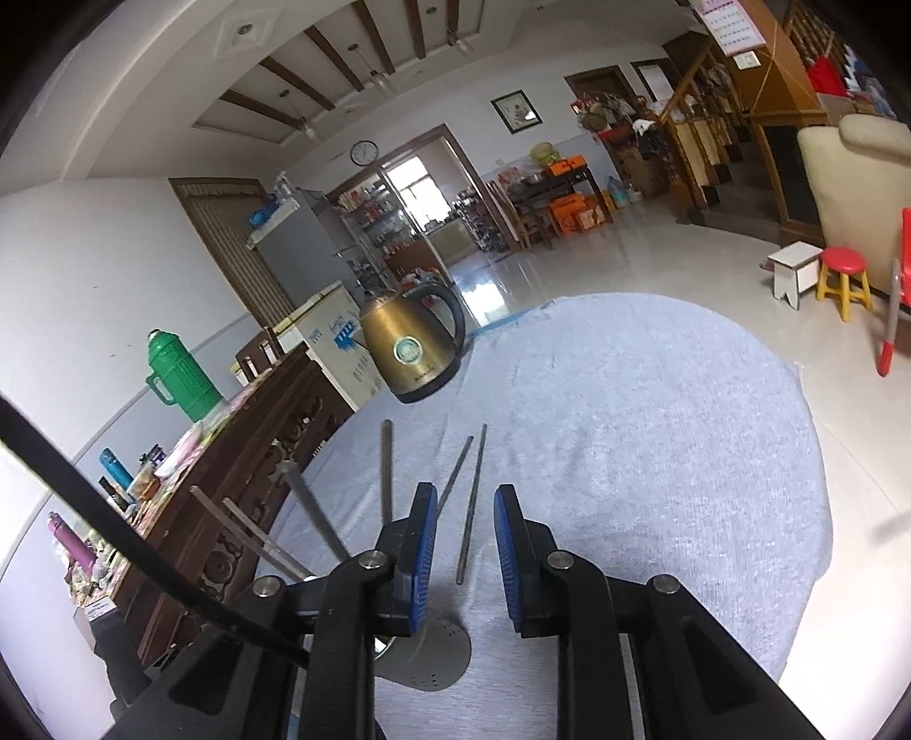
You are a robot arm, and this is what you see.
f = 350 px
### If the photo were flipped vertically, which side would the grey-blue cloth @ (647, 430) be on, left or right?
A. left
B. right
B

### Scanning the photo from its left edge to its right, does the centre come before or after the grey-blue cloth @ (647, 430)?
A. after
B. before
B

